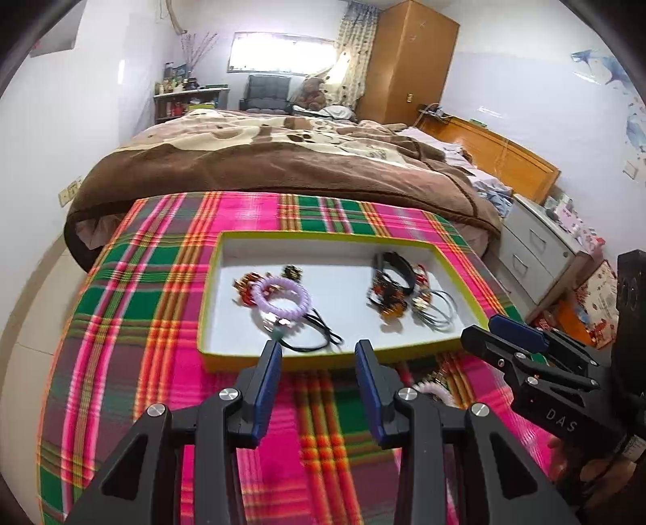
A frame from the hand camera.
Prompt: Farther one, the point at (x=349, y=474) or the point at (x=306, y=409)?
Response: the point at (x=306, y=409)

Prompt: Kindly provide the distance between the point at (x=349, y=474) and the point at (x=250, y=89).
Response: about 2.939 metres

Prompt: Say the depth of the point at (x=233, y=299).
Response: about 0.230 metres

